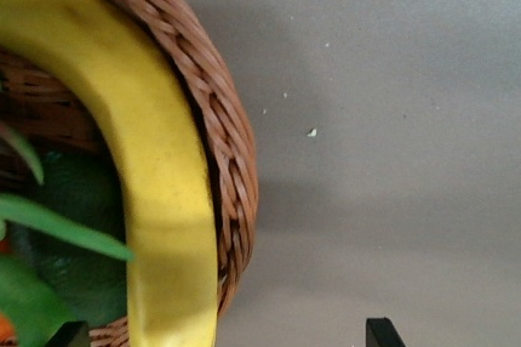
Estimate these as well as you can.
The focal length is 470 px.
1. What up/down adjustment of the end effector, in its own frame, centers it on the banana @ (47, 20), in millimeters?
108mm up.
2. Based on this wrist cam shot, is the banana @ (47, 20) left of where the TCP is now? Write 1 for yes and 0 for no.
1
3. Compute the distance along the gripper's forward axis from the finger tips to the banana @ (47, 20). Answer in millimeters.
16mm.
